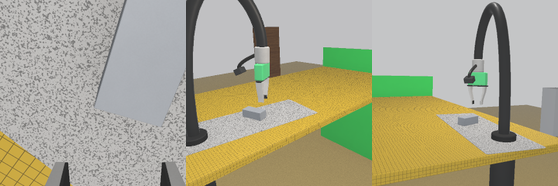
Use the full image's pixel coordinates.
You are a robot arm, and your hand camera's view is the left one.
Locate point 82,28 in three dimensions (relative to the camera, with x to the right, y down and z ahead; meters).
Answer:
(-0.007, -0.040, 0.188)

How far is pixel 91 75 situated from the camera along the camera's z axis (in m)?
0.199

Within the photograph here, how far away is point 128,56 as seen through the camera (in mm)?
157

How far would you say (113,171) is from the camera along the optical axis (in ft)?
0.742

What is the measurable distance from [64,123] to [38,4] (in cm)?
8.2

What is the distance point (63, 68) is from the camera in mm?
199

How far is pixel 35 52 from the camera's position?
0.645ft

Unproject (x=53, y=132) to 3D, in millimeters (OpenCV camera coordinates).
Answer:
(-29, 29, 218)

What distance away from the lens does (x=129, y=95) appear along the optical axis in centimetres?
16.5

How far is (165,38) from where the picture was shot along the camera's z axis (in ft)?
0.497

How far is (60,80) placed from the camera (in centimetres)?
20.2

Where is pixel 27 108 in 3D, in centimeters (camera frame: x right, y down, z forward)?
(-4.7, 1.1, 21.3)

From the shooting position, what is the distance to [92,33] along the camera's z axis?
0.189m
